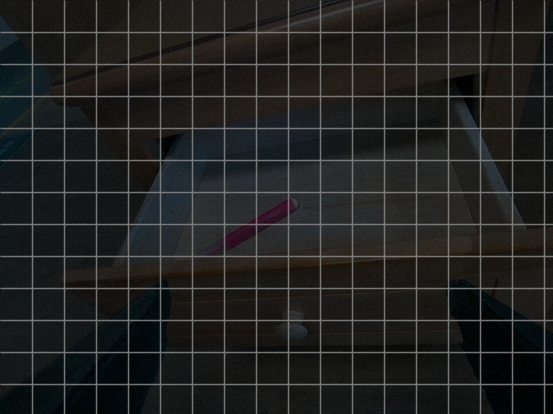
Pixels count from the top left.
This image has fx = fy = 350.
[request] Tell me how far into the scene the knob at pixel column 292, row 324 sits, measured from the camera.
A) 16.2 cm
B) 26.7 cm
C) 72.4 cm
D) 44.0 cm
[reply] B)
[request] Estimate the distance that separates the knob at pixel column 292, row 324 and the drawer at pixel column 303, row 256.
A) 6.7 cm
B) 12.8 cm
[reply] A)
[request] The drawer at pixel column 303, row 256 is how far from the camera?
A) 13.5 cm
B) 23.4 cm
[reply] B)
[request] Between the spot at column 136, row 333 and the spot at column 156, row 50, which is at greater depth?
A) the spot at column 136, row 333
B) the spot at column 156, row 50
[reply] B)
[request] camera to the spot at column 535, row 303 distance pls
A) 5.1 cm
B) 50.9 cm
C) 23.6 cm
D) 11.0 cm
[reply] C)
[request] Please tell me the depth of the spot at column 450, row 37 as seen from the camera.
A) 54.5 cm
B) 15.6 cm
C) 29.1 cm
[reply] C)
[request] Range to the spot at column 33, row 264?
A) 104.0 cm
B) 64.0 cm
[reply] A)
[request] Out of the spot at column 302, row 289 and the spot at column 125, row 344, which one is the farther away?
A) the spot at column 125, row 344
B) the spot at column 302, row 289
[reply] B)
